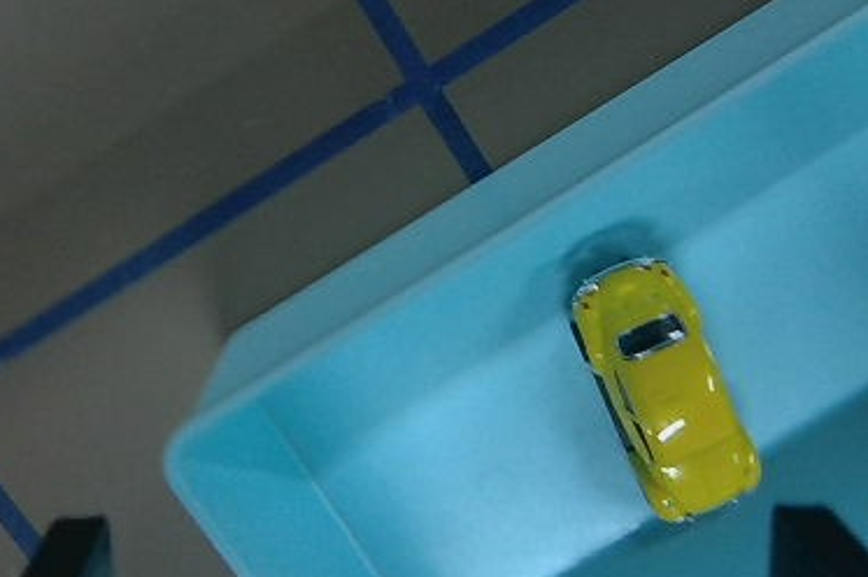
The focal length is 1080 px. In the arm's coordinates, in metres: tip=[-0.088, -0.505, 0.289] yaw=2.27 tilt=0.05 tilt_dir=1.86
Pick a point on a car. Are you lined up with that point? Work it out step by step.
Car: pixel (636, 319)
Spot straight below the gripper: (354, 213)
Gap right in the image ~ 0.105 m
Gap up in the image ~ -0.036 m
Image right, in the arm's axes = (cos(yaw), sin(yaw)) = (cos(2.27), sin(2.27)) = (-0.644, 0.765)
Image up, in the arm's axes = (-sin(yaw), cos(yaw)) = (-0.765, -0.644)
Move = gap right * image right + gap up * image up = 0.105 * (-0.644, 0.765) + (-0.036) * (-0.765, -0.644) = (-0.040, 0.104) m
Target = tip + move = (-0.088, -0.505) + (-0.040, 0.104) = (-0.128, -0.401) m
Distance to move = sqrt((-0.040)**2 + 0.104**2) = 0.111 m
Lined up (within 0.02 m)? 0.111 >= 0.02, so no
